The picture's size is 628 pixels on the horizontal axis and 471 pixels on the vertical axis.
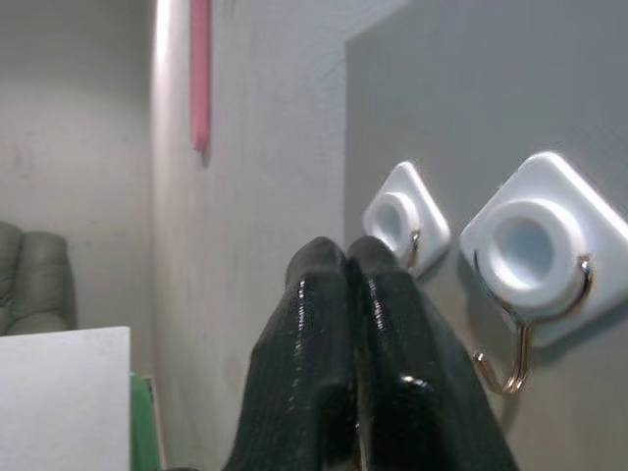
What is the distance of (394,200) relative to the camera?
15.9 centimetres

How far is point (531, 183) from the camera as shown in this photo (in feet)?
0.365

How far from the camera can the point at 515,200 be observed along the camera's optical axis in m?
0.111

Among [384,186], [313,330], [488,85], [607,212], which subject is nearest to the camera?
[313,330]

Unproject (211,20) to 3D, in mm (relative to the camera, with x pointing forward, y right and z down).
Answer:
(542, -136, -286)

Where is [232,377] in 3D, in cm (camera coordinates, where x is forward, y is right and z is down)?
(45.8, -9.1, 16.8)

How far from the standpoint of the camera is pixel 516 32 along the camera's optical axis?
0.117 m

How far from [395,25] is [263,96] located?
0.629 feet

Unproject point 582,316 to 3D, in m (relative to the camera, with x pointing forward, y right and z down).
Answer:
(0.098, 0.066, 0.021)

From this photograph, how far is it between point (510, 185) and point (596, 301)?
1.51 inches

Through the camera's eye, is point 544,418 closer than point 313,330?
No

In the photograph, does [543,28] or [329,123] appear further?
[329,123]

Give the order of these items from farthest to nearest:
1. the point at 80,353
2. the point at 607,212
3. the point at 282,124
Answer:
the point at 80,353
the point at 282,124
the point at 607,212

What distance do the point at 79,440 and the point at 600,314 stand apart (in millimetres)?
636

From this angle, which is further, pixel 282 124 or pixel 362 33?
pixel 282 124

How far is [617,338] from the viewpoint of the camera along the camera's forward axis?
3.74 inches

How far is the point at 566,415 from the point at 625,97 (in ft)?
0.266

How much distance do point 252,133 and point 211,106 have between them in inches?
8.14

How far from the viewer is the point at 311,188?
252 mm

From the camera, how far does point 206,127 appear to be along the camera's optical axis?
570mm

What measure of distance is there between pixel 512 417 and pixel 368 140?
12.6 centimetres

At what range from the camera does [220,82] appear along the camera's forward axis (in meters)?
0.495

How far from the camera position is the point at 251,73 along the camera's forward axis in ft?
1.236
